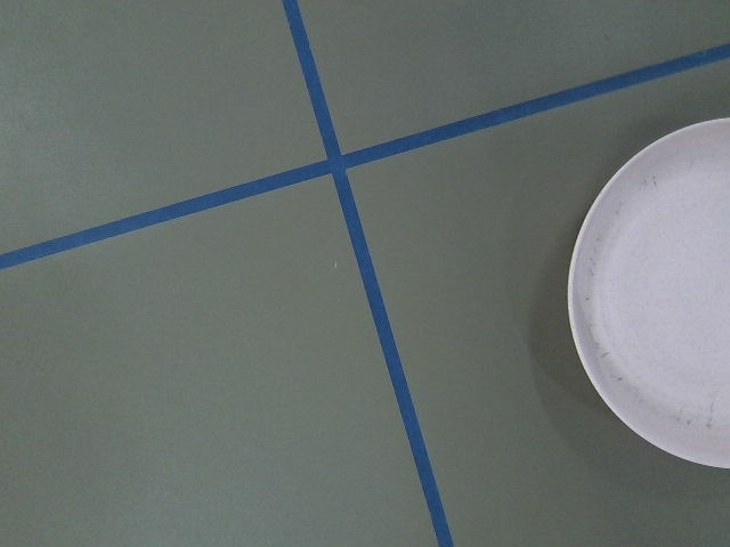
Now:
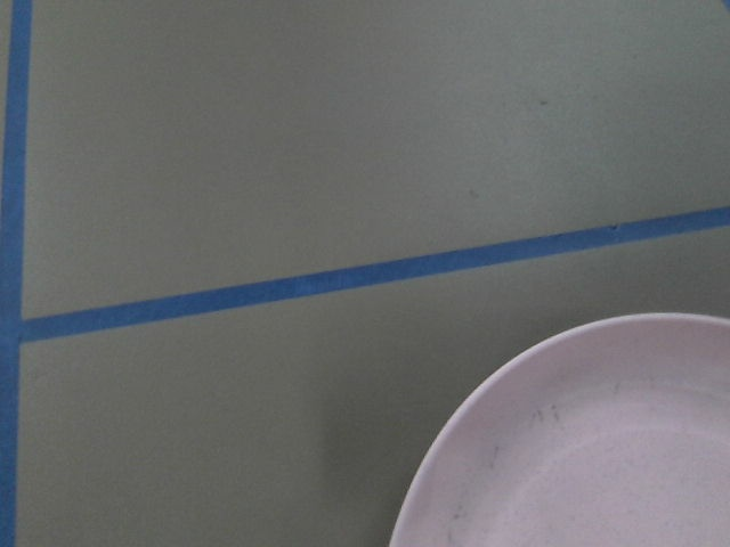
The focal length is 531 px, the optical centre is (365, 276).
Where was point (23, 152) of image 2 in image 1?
[306, 42]
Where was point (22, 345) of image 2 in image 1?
[347, 169]
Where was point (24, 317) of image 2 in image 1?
[343, 153]
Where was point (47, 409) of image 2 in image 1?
[371, 203]
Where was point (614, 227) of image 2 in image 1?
[700, 53]
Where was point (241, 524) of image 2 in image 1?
[484, 251]
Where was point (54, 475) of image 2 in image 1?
[384, 236]
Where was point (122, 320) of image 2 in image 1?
[398, 149]
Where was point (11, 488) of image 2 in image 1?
[365, 243]
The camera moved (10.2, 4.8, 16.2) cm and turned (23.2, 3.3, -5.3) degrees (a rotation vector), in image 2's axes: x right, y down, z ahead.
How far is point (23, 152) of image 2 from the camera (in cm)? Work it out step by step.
Match in image 1: (306, 42)
Lens distortion: small
Without the rotation = (306, 42) rotated by (-23.2, -3.3, 5.3) degrees = (292, 264)
Shift in x = 292 - 23 = 269 px
Pixels from centre = 292 - 365 = -73 px
Depth = (focal length * move right - pixels from centre * move ahead) / shift = (531 * 10.2 - (-73) * 16.2) / 269 = (5416.2 - (-1182.6)) / 269 = 6598.8 / 269 = 24.5 cm
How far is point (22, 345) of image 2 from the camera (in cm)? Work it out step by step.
Match in image 1: (347, 169)
Lens distortion: small
Without the rotation = (347, 169) rotated by (-23.2, -3.3, 5.3) degrees = (316, 384)
Shift in x = 316 - 22 = 294 px
Pixels from centre = 316 - 365 = -49 px
Depth = (focal length * move right - pixels from centre * move ahead) / shift = (531 * 10.2 - (-49) * 16.2) / 294 = (5416.2 - (-793.8)) / 294 = 6210 / 294 = 21.1 cm
